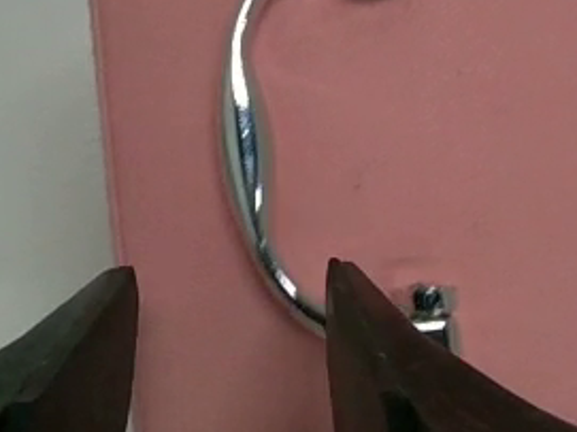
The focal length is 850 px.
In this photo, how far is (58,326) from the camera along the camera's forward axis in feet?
0.36

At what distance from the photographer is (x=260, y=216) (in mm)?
158

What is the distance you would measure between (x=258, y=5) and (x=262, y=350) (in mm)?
66

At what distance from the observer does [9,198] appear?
0.993ft

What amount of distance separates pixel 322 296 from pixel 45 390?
79 mm

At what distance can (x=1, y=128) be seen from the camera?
305 millimetres

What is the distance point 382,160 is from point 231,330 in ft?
0.14

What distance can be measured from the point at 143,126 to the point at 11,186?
0.16 m

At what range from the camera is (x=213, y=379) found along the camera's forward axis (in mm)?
159

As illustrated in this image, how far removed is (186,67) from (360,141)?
3.7cm

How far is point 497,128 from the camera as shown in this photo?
0.17 meters

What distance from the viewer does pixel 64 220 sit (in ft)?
0.99

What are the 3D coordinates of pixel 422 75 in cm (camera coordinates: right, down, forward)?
(2.6, -2.8, 16.7)

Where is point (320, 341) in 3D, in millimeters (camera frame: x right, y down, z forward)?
(6, 24, 161)

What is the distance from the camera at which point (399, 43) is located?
0.17 metres

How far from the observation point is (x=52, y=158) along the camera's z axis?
305mm

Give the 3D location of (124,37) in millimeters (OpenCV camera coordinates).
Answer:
(-32, -35, 164)

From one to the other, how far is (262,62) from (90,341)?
0.08 meters
